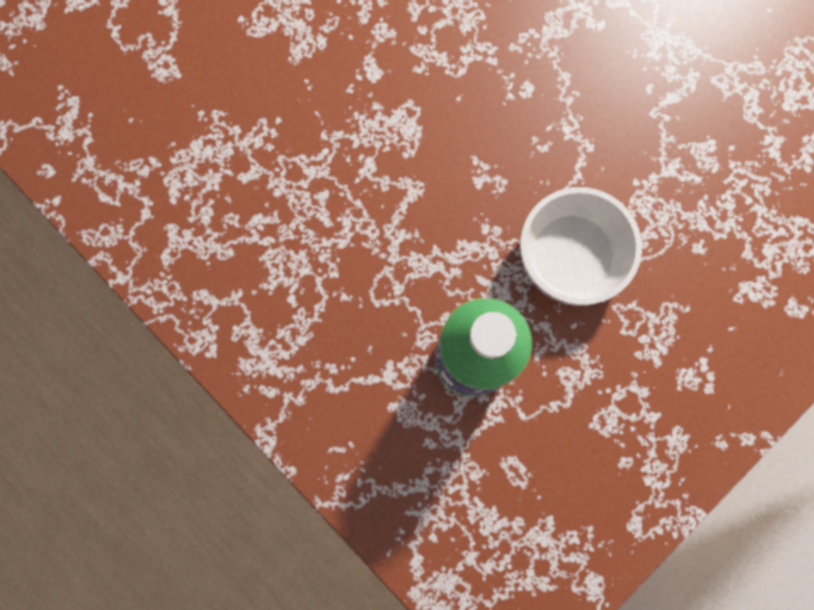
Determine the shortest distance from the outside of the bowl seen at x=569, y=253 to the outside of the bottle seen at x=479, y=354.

Approximately 4.6 centimetres

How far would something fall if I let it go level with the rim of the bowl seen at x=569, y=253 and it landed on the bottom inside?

Approximately 3.0 centimetres

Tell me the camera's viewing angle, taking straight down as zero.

Approximately 11 deg

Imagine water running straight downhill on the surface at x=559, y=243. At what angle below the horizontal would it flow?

Approximately 0 deg

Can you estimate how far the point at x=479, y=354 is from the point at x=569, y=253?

Approximately 19.4 centimetres

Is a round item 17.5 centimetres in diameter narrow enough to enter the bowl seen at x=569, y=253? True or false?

False

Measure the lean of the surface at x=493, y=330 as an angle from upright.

Approximately 90 deg

